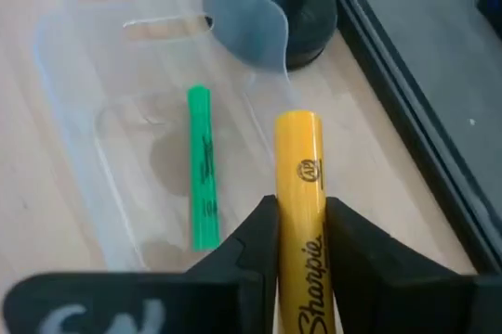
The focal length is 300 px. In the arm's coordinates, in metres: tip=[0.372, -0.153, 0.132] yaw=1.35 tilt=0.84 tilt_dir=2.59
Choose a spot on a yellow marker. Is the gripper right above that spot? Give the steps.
Yellow marker: at (305, 282)
Where the gripper would land: (299, 219)
Gap right in the image ≈ -0.005 m
Gap up in the image ≈ -0.022 m
Image right, in the arm's axes = (cos(yaw), sin(yaw)) = (cos(1.35), sin(1.35)) = (0.219, 0.976)
Image up, in the arm's axes = (-sin(yaw), cos(yaw)) = (-0.976, 0.219)
Move = gap right * image right + gap up * image up = -0.005 * (0.219, 0.976) + (-0.022) * (-0.976, 0.219) = (0.020, -0.010) m
New position = tip + move = (0.372, -0.153) + (0.020, -0.010) = (0.392, -0.163) m
Length of the move = sqrt(0.020^2 + (-0.010)^2) = 0.022 m
Lined up (within 0.02 m)? 0.022 >= 0.02, so no
